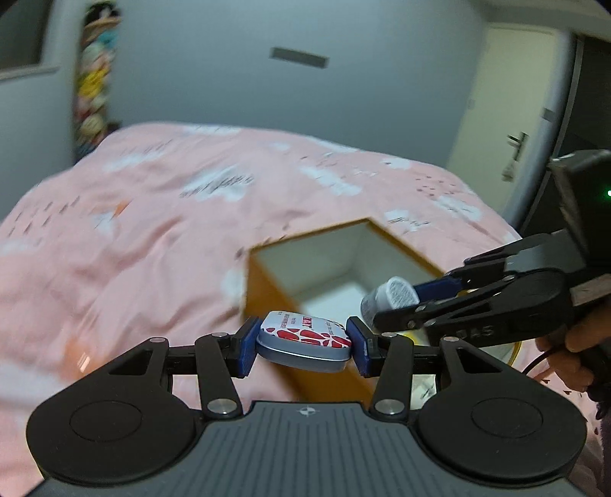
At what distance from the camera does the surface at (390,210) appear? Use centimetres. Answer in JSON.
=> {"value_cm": 83}
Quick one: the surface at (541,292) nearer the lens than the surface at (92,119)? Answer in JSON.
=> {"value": true}
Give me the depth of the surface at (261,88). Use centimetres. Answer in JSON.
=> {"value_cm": 187}
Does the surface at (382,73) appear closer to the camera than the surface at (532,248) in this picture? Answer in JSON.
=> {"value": false}
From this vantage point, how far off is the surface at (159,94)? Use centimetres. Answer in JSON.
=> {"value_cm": 167}
